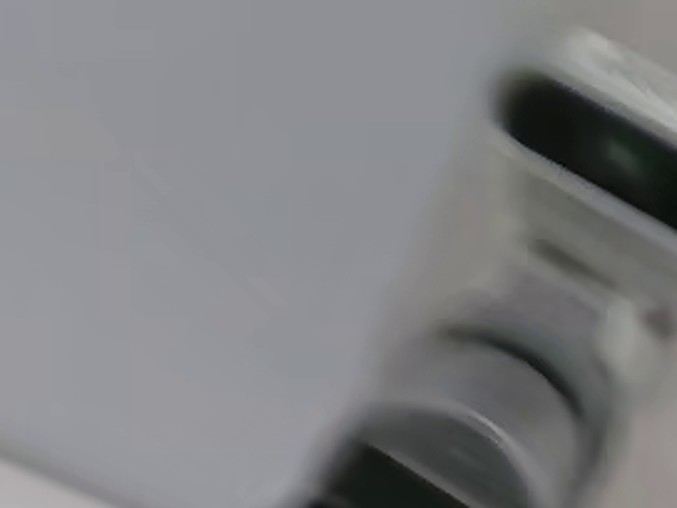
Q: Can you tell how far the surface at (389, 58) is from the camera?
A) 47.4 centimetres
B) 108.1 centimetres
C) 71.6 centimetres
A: C)
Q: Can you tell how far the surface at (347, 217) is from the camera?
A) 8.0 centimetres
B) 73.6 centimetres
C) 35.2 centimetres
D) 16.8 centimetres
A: B)
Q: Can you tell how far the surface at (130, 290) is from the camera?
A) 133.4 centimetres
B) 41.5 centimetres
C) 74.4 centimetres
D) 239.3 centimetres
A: C)
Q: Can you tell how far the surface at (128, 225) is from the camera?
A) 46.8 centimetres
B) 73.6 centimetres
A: B)
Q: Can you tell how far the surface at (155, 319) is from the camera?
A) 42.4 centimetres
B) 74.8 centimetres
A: B)
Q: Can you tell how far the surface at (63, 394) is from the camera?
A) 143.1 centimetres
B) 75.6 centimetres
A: B)
